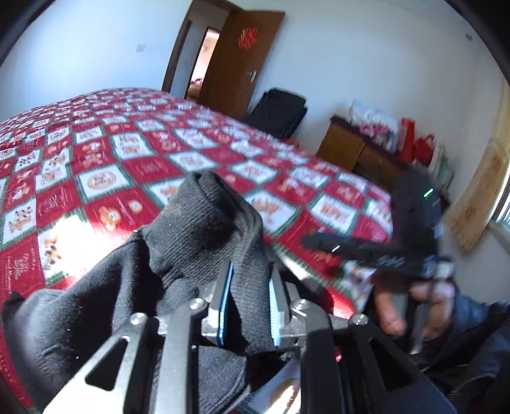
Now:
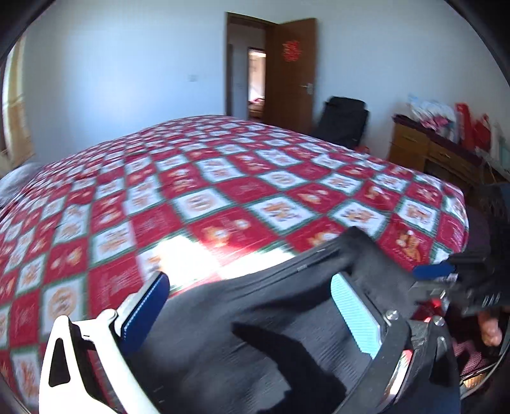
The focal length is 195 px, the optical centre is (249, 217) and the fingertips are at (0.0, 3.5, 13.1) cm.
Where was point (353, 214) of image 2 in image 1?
[258, 205]
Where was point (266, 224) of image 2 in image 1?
[161, 208]
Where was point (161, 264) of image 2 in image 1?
[56, 247]
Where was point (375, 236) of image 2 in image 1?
[278, 232]
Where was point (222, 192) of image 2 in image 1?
[127, 170]
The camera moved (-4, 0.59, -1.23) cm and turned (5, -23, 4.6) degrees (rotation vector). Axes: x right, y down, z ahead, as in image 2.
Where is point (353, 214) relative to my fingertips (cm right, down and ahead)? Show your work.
Same point in image 1: (258, 205)
Lens distortion: too large to triangulate
Depth by eye ≈ 30.7 cm
Right of the camera ≈ 18.2 cm
Down from the camera ≈ -0.5 cm
Offset = (right, down, depth) - fingertips = (18.2, -0.5, 30.7) - (0.0, 3.5, 13.1) = (18.2, -4.0, 17.6) cm
Between the fingers? no
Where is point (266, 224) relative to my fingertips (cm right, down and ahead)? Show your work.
Same point in image 1: (161, 208)
Lens distortion: too large to triangulate
Depth by eye ≈ 28.8 cm
Right of the camera = (x - centre x) * depth / focal length = (266 - 249) * 28.8 / 195 = 2.5 cm
Down from the camera = (y - centre y) * depth / focal length = (224 - 217) * 28.8 / 195 = 1.0 cm
Offset = (right, down, depth) - fingertips = (2.5, 1.0, 28.8) - (0.0, 3.5, 13.1) = (2.5, -2.5, 15.7) cm
Between the fingers? no
